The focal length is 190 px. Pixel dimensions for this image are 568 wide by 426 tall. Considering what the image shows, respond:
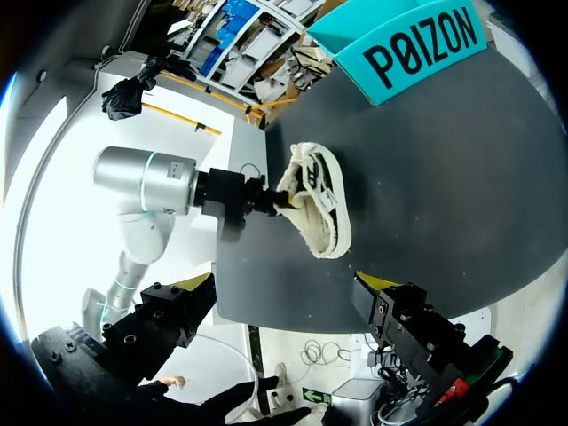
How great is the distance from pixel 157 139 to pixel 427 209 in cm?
210.9

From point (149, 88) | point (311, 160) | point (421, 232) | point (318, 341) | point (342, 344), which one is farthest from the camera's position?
point (149, 88)

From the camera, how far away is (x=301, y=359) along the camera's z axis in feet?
3.74

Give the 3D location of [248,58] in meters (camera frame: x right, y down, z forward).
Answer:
(-0.436, -1.822, 1.654)

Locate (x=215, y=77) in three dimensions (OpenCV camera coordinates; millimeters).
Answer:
(-958, -1817, 1949)

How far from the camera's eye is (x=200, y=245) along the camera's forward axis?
1.55 metres

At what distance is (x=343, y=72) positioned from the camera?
0.42 meters

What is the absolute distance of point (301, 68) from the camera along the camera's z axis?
4.541ft

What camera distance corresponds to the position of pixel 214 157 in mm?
737

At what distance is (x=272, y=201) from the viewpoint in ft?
1.12

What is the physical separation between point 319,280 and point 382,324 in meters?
0.30

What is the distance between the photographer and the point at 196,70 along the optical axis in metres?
1.72

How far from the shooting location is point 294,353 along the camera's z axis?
1209mm

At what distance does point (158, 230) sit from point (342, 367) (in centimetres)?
132.0

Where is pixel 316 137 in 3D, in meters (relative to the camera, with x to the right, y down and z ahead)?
(0.079, -0.190, 0.453)

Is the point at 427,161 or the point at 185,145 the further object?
the point at 185,145

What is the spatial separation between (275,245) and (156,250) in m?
0.29

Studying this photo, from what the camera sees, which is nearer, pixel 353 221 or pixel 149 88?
pixel 353 221

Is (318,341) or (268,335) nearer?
(318,341)

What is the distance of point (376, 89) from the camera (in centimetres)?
28.4

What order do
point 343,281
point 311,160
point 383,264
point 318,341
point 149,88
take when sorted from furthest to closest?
point 149,88, point 318,341, point 311,160, point 343,281, point 383,264

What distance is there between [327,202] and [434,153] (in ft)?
0.69

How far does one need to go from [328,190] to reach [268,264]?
0.27 m
